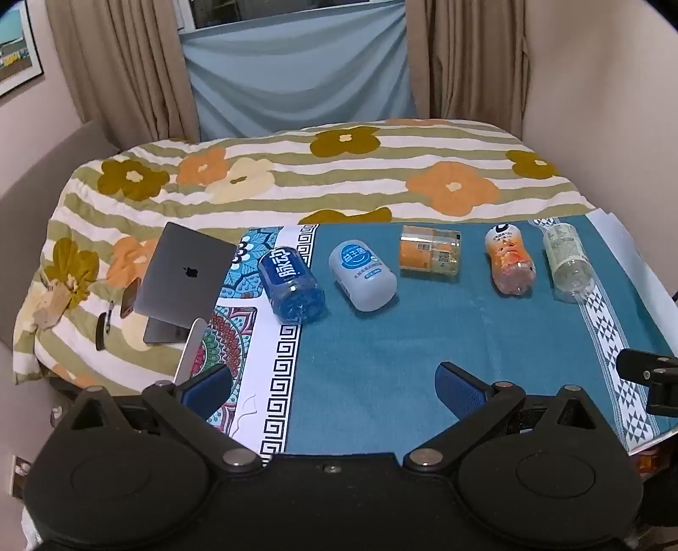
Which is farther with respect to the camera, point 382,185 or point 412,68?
point 412,68

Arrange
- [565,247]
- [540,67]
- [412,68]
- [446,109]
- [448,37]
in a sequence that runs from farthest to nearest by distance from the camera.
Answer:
[446,109] → [412,68] → [448,37] → [540,67] → [565,247]

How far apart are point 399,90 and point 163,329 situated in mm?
1548

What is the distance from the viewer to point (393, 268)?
17.58 inches

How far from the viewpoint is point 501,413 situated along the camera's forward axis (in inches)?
2.79

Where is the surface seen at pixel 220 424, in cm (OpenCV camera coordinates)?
(-13.0, 14.9, 32.4)

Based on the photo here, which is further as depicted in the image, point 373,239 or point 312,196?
point 312,196

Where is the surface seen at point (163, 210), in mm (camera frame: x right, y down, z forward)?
(-613, -305, 997)

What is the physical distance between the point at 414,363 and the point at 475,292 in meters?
0.138

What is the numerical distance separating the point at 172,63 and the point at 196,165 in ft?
2.024

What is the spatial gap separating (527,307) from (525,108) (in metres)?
1.392

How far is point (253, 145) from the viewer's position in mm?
1145

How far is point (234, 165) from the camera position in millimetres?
1119

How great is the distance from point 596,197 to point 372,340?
3.714 feet

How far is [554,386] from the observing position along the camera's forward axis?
0.972 feet

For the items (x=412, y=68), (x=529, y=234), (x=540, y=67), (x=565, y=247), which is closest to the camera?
(x=565, y=247)

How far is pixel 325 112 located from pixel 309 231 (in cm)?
127.5

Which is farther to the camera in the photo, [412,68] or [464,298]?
[412,68]

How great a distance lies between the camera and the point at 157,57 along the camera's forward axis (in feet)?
3.290

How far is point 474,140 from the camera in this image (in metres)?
1.067

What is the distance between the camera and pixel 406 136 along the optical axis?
1.091 m

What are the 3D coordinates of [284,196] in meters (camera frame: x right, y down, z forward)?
(-0.154, -0.305, 0.949)

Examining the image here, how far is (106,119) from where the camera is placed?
3.808 ft
